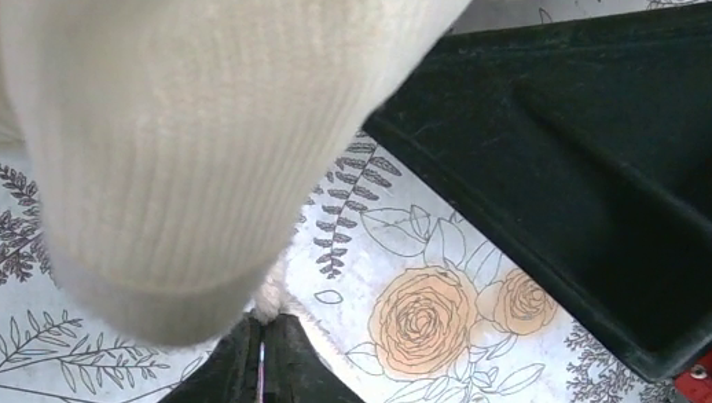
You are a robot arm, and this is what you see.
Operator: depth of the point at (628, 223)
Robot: 11.0 cm
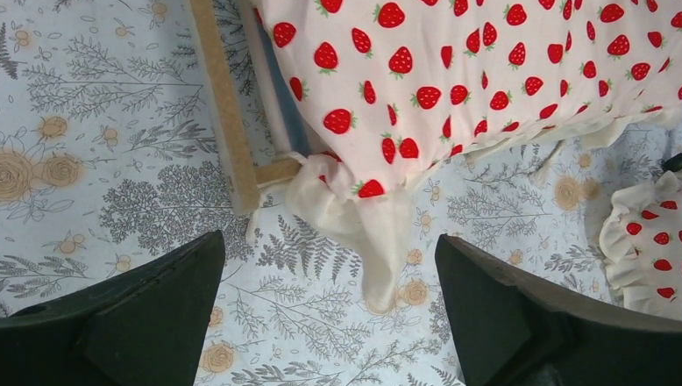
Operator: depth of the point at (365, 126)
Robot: 23.3 cm
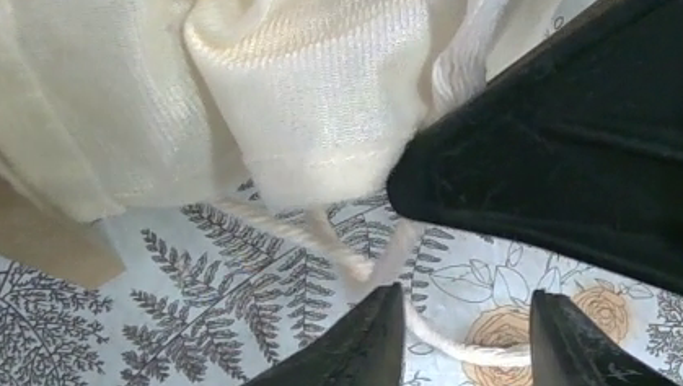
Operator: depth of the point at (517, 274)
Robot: 26.9 cm
